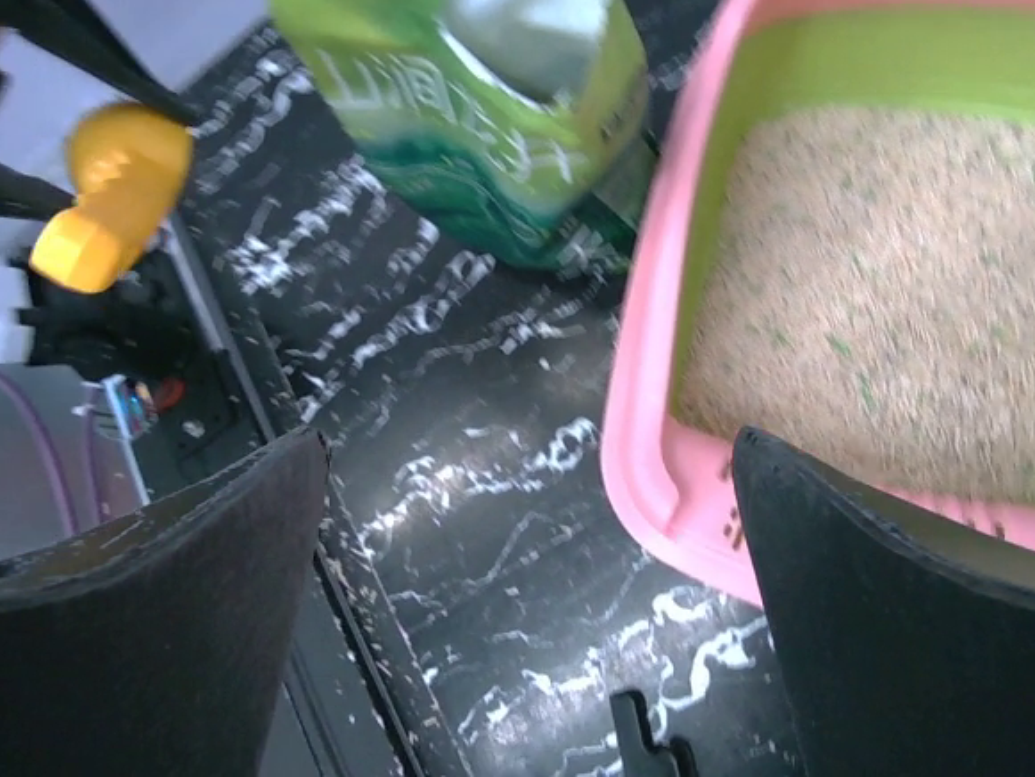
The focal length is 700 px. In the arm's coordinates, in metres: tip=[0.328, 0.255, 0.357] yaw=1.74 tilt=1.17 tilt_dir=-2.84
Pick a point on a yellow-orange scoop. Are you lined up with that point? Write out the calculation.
Yellow-orange scoop: at (129, 154)
Going straight down, the gripper lands at: (675, 512)
Offset right in the picture ≈ -0.202 m
Offset up in the picture ≈ 0.145 m
Picture right, in the arm's axes = (cos(yaw), sin(yaw)) = (cos(1.74), sin(1.74)) = (-0.168, 0.986)
Picture up, in the arm's axes = (-sin(yaw), cos(yaw)) = (-0.986, -0.168)
Move = offset right × picture right + offset up × picture up = -0.202 × (-0.168, 0.986) + 0.145 × (-0.986, -0.168) = (-0.109, -0.224) m
New position = tip + move = (0.328, 0.255) + (-0.109, -0.224) = (0.219, 0.031) m
Distance to move = √((-0.109)² + (-0.224)²) = 0.249 m
Lined up (within 0.02 m)? 0.249 ≥ 0.02, so no
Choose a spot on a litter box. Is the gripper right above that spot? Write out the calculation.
Litter box: at (984, 24)
Going straight down, the gripper lands at: (675, 512)
Offset right in the picture ≈ 0.192 m
Offset up in the picture ≈ 0.271 m
Picture right, in the arm's axes = (cos(yaw), sin(yaw)) = (cos(1.74), sin(1.74)) = (-0.168, 0.986)
Picture up, in the arm's axes = (-sin(yaw), cos(yaw)) = (-0.986, -0.168)
Move = offset right × picture right + offset up × picture up = 0.192 × (-0.168, 0.986) + 0.271 × (-0.986, -0.168) = (-0.299, 0.144) m
New position = tip + move = (0.328, 0.255) + (-0.299, 0.144) = (0.029, 0.399) m
Distance to move = √((-0.299)² + 0.144²) = 0.332 m
Lined up (within 0.02 m)? 0.332 ≥ 0.02, so no
